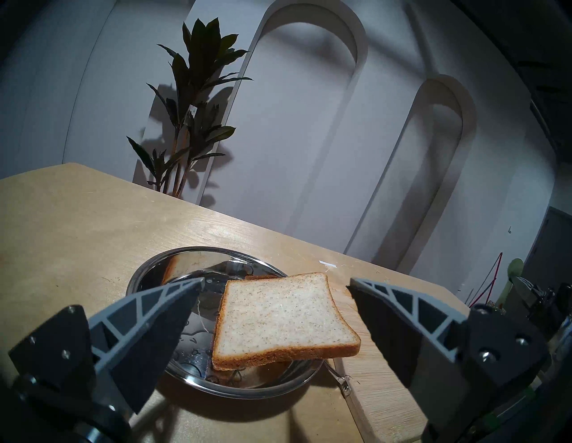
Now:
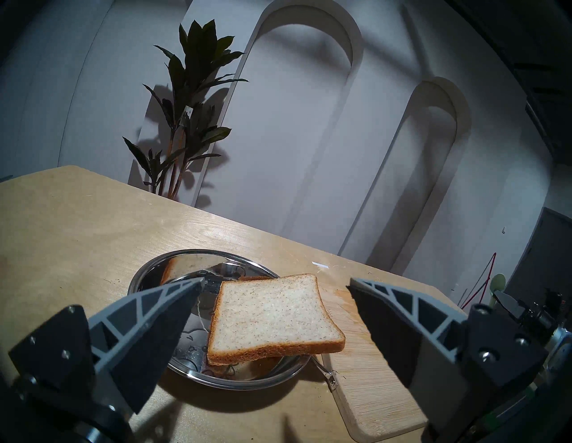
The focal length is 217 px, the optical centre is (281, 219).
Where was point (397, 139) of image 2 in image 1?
[402, 137]
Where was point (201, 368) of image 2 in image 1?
[206, 373]
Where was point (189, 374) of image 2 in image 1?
[191, 381]
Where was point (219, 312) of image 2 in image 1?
[225, 313]
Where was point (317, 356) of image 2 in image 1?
[330, 361]
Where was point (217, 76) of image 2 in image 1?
[221, 75]
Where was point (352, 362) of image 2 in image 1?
[365, 366]
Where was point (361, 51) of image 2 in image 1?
[366, 49]
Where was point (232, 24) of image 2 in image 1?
[235, 23]
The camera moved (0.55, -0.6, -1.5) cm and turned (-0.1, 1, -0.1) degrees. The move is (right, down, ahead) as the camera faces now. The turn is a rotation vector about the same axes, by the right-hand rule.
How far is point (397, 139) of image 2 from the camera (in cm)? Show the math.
In image 1: (402, 137)
Lens distortion: too large to triangulate
Depth by eye ~ 187.3 cm
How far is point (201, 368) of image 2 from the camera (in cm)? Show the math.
In image 1: (206, 373)
Lens distortion: too large to triangulate
Depth by eye ~ 17.9 cm
